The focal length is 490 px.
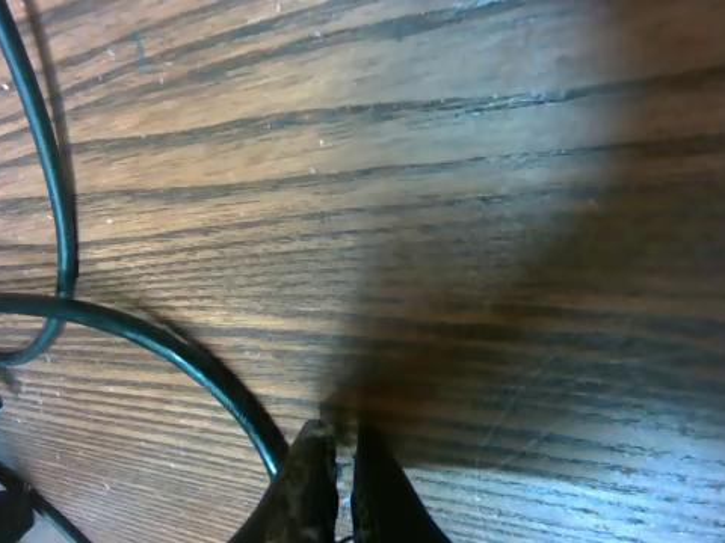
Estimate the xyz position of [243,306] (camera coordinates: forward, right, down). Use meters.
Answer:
(0.093, -0.023, 0.007)

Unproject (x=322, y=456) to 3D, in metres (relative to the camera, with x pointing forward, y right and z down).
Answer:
(0.079, -0.006, 0.030)

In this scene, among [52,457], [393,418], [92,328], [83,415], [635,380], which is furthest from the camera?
[52,457]

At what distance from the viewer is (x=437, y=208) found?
2.70 inches

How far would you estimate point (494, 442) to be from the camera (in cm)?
8.4

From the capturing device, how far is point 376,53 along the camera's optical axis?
6.2cm

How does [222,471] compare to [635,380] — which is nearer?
[635,380]

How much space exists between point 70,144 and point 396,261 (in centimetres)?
6.8

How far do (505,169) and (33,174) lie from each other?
0.096 m

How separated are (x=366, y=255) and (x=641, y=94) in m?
0.042

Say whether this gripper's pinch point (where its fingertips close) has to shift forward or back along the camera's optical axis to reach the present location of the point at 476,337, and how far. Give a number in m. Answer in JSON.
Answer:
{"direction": "back", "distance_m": 0.019}

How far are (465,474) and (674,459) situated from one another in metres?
0.034

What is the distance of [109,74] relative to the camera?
8.1 centimetres

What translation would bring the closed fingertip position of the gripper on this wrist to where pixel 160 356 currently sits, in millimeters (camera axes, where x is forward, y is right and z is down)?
(17, -44, -15)

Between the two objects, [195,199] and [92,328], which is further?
[92,328]

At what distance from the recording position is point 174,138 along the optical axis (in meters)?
0.081

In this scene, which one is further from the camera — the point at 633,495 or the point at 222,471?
the point at 222,471

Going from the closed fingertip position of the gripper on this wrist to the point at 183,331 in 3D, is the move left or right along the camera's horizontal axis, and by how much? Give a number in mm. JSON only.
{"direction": "left", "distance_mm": 36}

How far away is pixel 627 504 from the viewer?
0.258ft

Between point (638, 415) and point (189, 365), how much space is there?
0.084 meters

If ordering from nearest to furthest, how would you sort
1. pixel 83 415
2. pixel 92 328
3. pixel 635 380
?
pixel 635 380 → pixel 92 328 → pixel 83 415

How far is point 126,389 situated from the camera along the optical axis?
125 mm

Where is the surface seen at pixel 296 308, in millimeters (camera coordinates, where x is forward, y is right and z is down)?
(88, -12, 7)

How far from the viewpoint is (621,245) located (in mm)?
61

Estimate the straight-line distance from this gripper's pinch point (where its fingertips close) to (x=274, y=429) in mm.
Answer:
21

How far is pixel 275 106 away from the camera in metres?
0.071

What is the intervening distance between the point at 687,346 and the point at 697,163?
2.4 centimetres
